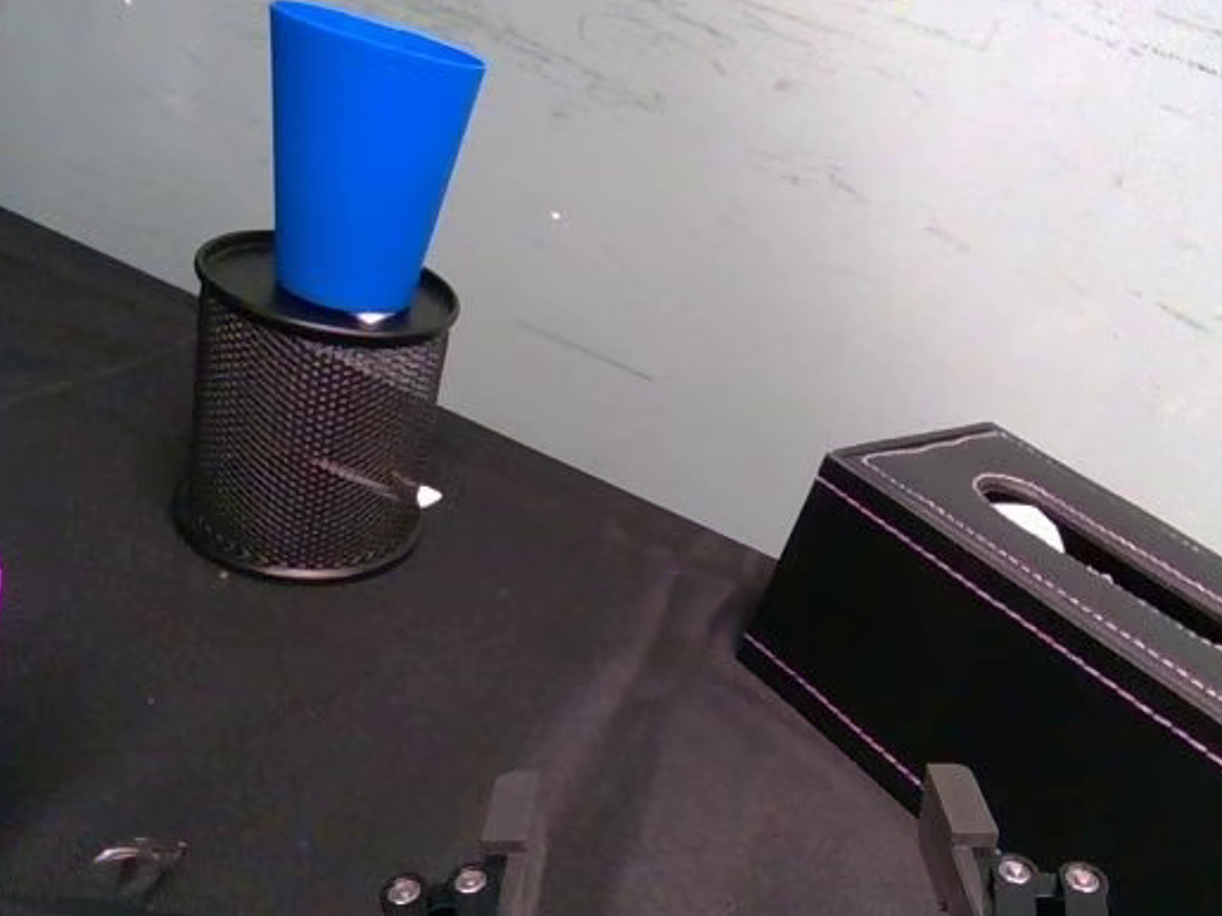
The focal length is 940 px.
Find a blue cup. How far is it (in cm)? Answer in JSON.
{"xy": [373, 98], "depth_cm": 25.8}
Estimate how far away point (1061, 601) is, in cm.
28.0
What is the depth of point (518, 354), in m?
0.742
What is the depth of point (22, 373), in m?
0.380
